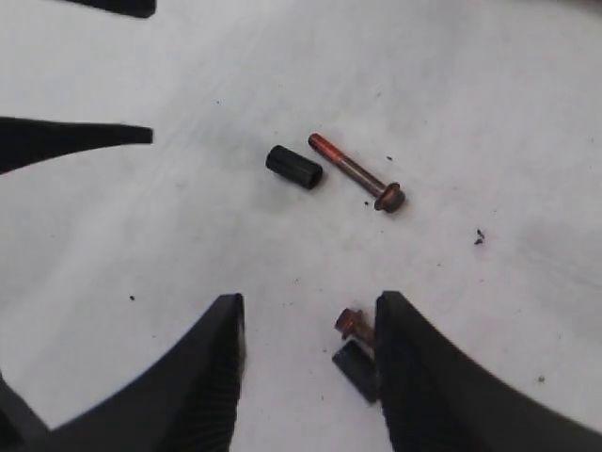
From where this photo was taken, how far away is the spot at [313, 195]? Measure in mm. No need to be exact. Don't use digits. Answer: Three hundred twenty-four millimetres.
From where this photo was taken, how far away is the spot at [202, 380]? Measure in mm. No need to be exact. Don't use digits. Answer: Seventy-nine millimetres.
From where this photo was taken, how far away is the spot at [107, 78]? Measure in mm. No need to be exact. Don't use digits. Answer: Four hundred eight millimetres.
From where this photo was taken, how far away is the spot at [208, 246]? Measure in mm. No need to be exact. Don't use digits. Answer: Three hundred thirty-eight millimetres.
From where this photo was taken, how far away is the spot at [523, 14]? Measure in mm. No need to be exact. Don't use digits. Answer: Three hundred twenty-four millimetres.
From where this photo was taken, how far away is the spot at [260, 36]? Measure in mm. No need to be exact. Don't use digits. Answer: Three hundred seventy millimetres.
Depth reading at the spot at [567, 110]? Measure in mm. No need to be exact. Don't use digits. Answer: Two hundred ninety-six millimetres.
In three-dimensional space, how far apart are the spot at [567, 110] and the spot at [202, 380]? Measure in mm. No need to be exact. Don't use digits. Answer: Two hundred ninety-nine millimetres.
